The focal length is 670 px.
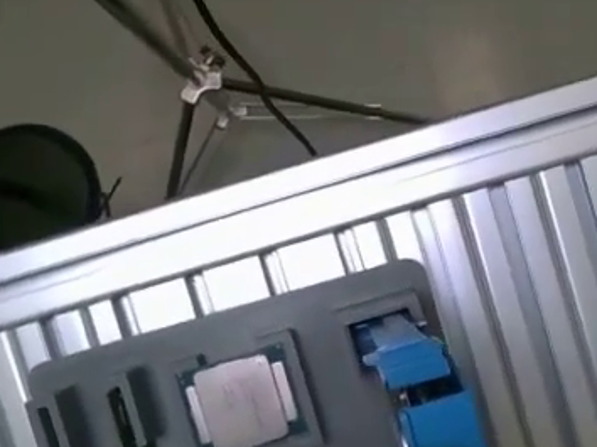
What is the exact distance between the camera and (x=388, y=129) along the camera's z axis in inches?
44.13

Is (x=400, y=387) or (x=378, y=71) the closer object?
(x=400, y=387)

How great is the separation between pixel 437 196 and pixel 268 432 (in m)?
0.142

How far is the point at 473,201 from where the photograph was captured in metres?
0.331

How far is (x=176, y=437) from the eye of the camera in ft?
1.066

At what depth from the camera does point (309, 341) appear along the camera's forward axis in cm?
32.4

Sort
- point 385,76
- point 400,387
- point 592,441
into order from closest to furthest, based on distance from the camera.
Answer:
point 400,387, point 592,441, point 385,76

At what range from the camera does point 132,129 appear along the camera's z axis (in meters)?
1.173

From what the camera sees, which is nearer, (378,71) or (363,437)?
(363,437)

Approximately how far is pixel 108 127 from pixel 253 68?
26.6 cm

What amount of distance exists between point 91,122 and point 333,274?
94.3 cm

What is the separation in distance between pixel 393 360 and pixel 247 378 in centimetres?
13.5

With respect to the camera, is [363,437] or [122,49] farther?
[122,49]

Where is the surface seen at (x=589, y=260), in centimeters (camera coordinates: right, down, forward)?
(14.6, 1.8, 32.4)

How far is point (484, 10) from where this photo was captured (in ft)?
3.715

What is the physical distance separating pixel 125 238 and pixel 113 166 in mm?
866

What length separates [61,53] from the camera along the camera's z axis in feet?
3.922

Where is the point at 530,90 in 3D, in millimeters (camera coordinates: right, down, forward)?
(391, -224, 1119)

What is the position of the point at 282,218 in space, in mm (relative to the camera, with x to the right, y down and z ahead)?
(-8, -2, 338)

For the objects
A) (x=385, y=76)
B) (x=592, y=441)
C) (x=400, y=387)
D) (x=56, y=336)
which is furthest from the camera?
(x=385, y=76)

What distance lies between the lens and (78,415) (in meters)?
0.324

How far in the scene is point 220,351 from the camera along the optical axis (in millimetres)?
329

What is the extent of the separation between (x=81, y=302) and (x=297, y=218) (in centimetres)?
11.7
